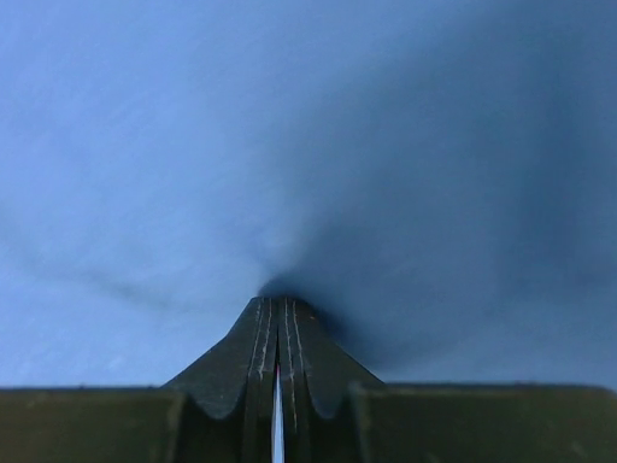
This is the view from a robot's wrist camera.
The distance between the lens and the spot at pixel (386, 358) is 0.152 metres.
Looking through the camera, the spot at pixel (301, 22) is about 0.109 metres away.
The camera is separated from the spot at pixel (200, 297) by 0.151 metres.
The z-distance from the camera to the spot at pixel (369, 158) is 0.122 metres.
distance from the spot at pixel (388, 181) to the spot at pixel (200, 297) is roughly 0.070 metres
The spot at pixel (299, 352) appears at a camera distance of 0.095 metres.
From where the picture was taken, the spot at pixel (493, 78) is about 0.107 metres away.
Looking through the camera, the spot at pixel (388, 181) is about 0.125 metres away.
